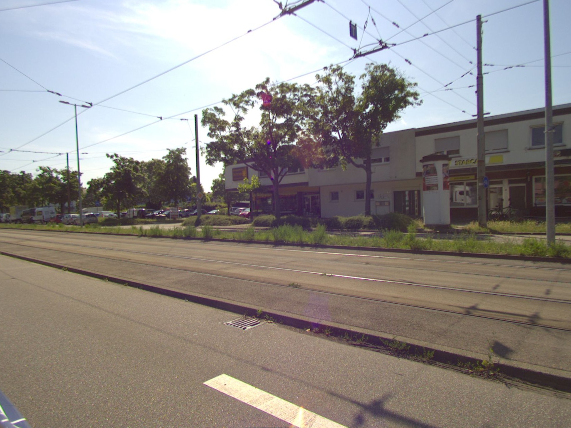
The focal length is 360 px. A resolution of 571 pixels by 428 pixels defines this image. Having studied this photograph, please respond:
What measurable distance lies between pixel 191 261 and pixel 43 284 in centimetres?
372

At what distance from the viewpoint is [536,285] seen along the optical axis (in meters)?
6.31

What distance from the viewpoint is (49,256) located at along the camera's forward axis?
12.7m

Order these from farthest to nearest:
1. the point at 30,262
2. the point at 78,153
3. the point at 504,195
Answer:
the point at 78,153, the point at 504,195, the point at 30,262

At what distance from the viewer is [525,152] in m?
23.4

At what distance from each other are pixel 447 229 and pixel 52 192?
60.5 meters

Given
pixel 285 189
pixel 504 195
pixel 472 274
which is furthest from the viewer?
pixel 285 189

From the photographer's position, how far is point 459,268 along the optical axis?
8151mm

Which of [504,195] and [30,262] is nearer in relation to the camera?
[30,262]

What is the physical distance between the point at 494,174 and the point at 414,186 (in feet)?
18.8

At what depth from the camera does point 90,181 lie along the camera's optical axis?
45242 millimetres

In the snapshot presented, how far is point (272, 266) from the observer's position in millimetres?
9153

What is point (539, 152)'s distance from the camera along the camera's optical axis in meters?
23.0

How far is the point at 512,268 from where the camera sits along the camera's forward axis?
26.5ft

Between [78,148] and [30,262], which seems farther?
[78,148]

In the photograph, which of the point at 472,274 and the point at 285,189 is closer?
the point at 472,274

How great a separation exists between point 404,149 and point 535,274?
22.2 metres

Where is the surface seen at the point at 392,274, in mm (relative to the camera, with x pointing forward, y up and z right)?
(7625, -1239, 2252)

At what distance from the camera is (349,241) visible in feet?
42.0

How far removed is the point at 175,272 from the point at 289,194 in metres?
29.8

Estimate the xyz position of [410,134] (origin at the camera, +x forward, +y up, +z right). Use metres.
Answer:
(27.77, 5.97, 9.64)

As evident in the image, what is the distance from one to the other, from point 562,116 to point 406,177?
9.90m

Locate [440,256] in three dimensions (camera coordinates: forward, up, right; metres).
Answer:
(9.79, -1.12, 4.17)
